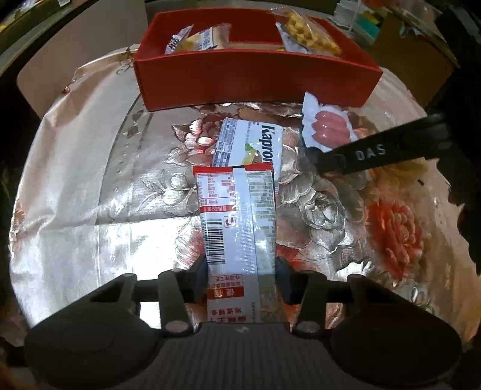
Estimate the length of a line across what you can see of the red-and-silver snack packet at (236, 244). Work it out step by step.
Real size ≈ 4.7 cm
Edges: (204, 247), (275, 242)
Size in pixels = √((275 - 204)² + (247 - 242)²) = 71 px
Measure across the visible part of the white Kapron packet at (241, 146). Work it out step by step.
Real size ≈ 5.6 cm
Edges: (217, 140), (281, 156)
Size in pixels = √((281 - 217)² + (156 - 140)²) = 66 px
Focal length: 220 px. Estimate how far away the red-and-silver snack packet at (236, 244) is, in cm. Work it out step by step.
Depth = focal length × real size / size in pixels = 220 × 4.7 / 71 = 14.6 cm
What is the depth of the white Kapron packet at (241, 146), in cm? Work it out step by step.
Depth = focal length × real size / size in pixels = 220 × 5.6 / 66 = 18.7 cm
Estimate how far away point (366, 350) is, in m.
0.044
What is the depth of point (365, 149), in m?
0.112
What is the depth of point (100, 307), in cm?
6.1
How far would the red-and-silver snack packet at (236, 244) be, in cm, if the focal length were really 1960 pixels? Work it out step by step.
Depth = focal length × real size / size in pixels = 1960 × 4.7 / 71 = 129.7 cm
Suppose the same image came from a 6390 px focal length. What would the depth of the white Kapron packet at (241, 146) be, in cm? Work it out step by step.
Depth = focal length × real size / size in pixels = 6390 × 5.6 / 66 = 542.2 cm
